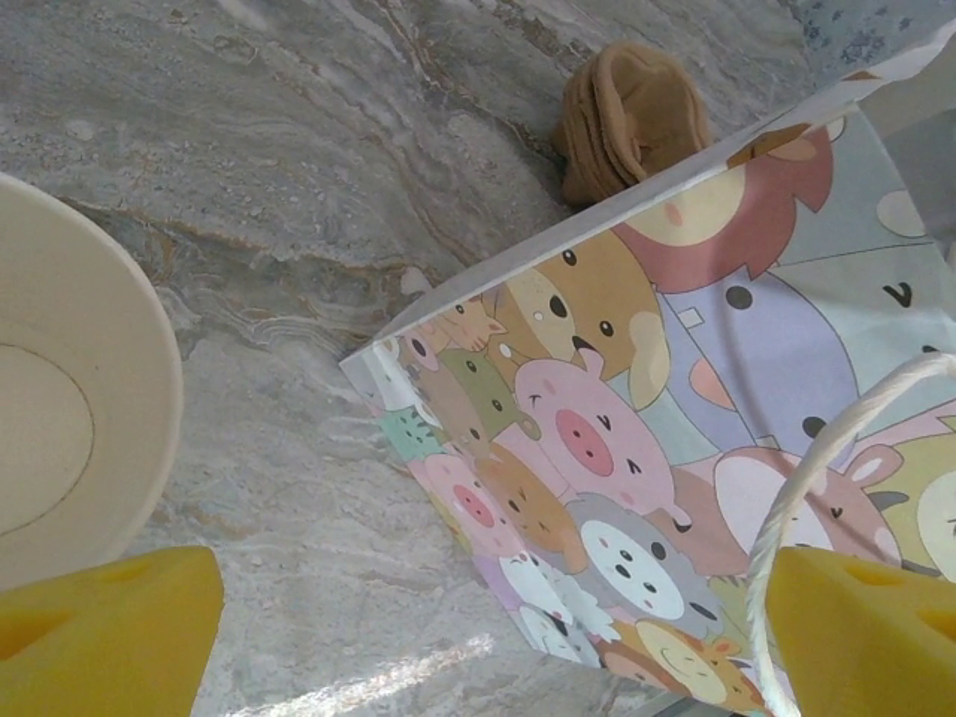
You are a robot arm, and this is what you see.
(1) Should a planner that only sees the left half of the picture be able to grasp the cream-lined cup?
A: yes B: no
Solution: A
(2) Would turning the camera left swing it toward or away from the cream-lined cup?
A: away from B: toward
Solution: B
